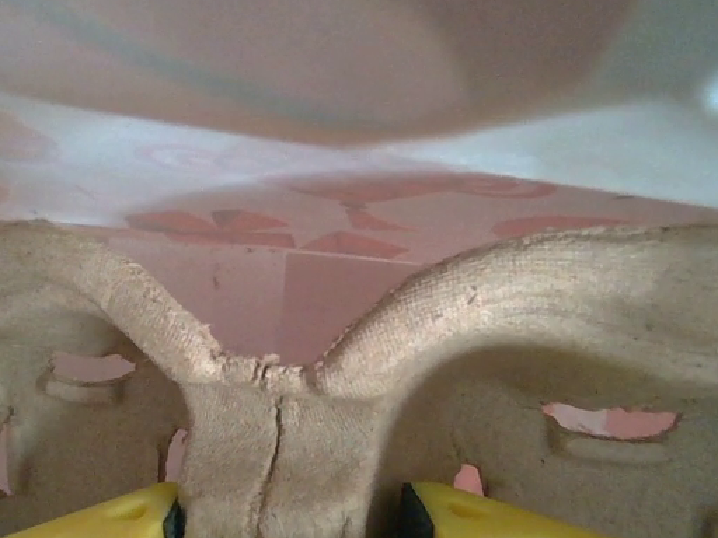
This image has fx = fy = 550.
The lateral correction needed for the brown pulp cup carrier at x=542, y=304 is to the right.
